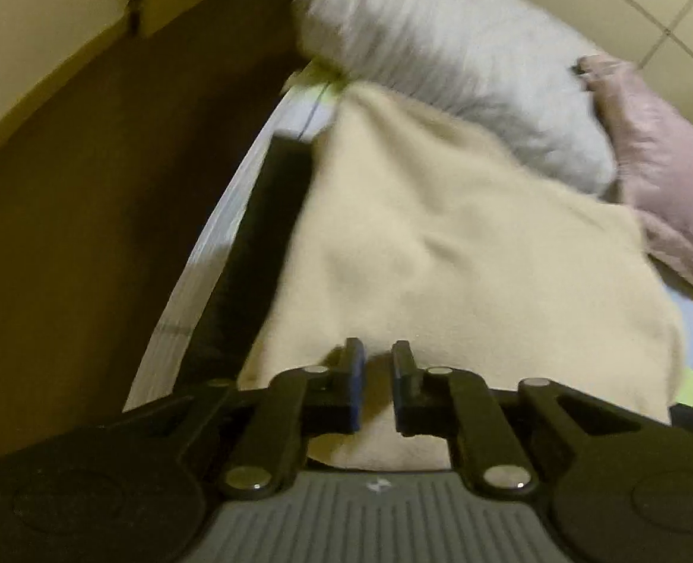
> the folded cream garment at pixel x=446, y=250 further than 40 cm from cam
no
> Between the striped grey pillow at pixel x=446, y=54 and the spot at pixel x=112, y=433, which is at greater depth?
striped grey pillow at pixel x=446, y=54
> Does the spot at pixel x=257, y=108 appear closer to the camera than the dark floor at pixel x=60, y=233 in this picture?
no
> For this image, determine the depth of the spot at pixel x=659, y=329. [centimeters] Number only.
20.6
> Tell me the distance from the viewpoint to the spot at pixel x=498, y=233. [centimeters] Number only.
20.4
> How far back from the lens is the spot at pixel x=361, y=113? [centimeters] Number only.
22.5
